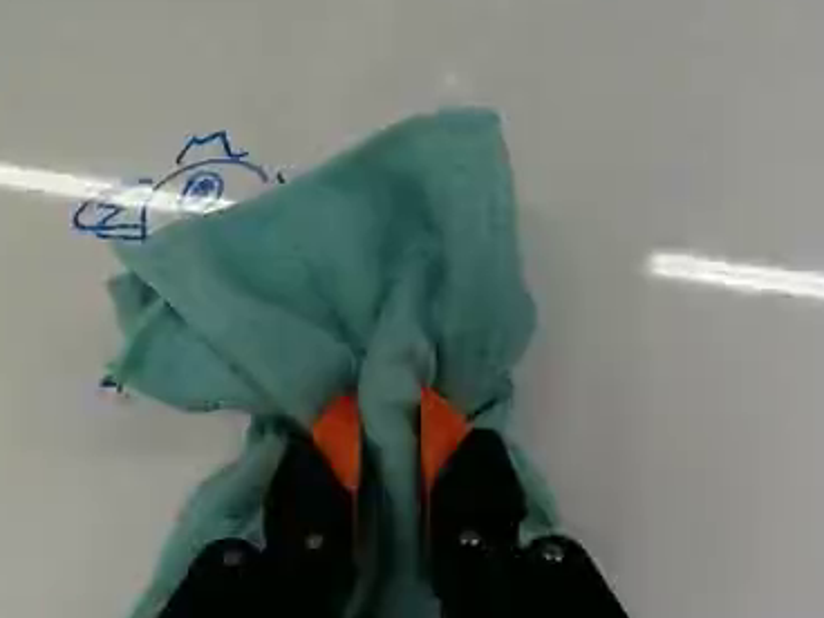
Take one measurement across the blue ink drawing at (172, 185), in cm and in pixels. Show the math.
Physical span ~ 8.4 cm
Edge pixels: (74, 225), (246, 156)
Apparent span = sqrt((246 - 74)**2 + (225 - 156)**2) = 185 px
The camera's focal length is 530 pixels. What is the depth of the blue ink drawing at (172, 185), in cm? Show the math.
Distance = focal length * physical span / apparent span = 530 * 8.4 / 185 = 24.1 cm
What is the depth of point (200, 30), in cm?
26.6
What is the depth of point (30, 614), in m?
0.198
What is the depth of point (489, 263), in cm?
17.3
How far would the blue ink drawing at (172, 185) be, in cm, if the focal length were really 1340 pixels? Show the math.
Distance = focal length * physical span / apparent span = 1340 * 8.4 / 185 = 60.8 cm
